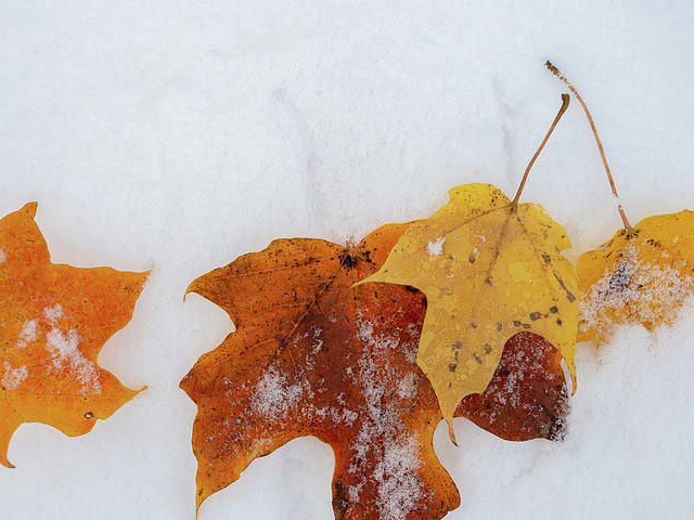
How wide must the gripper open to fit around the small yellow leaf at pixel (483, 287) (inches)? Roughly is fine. 2
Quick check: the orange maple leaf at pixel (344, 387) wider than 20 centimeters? no
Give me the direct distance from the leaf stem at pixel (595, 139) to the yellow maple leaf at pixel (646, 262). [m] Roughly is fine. 0.04
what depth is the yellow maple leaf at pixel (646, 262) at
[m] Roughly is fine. 0.19
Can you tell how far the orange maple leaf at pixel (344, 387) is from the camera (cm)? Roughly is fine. 18
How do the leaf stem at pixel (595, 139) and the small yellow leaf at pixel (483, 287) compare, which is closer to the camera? small yellow leaf
